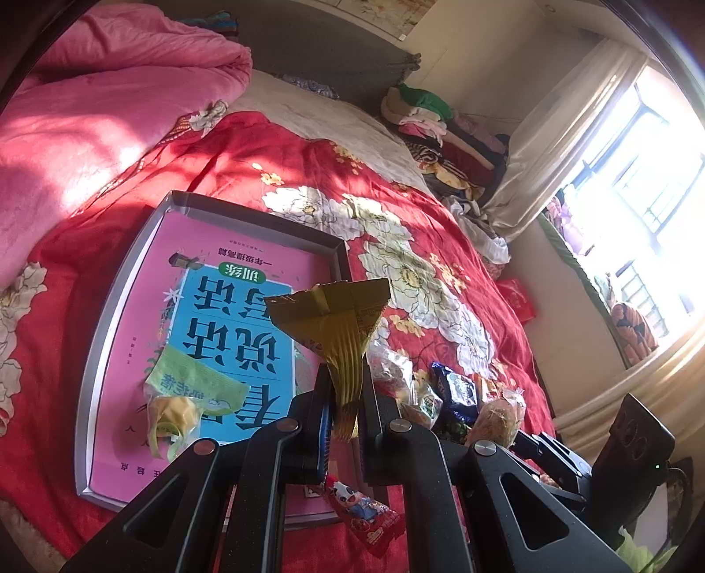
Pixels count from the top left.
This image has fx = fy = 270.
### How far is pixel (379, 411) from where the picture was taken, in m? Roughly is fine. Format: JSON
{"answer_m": 0.09}

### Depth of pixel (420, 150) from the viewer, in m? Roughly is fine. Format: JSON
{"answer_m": 1.42}

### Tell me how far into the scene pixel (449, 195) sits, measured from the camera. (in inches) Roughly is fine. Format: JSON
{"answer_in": 63}

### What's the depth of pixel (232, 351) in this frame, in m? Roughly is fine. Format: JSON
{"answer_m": 0.21}

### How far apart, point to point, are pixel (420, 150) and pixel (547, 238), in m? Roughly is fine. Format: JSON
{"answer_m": 1.01}

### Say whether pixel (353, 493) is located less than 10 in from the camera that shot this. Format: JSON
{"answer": true}

